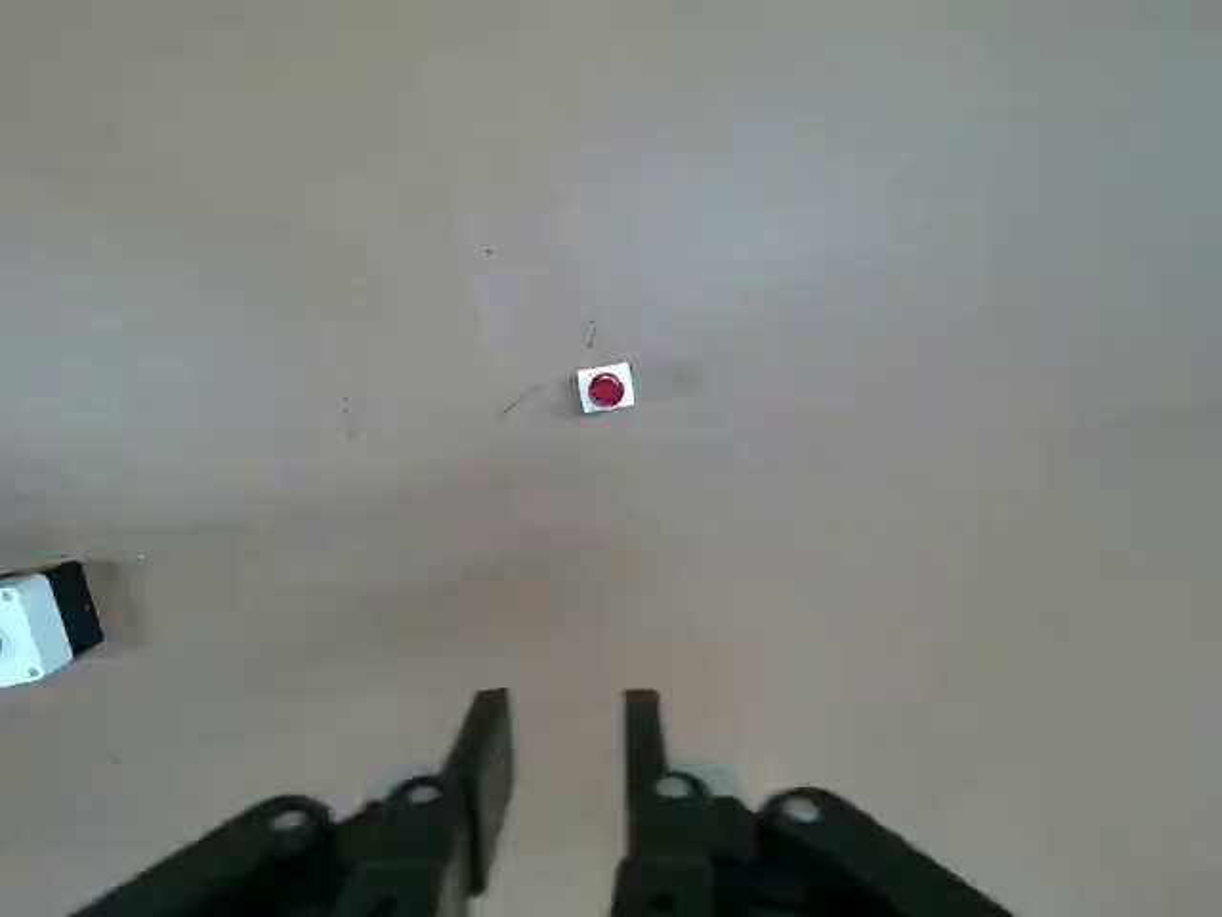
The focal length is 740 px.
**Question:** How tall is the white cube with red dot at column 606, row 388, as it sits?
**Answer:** 7.4 centimetres

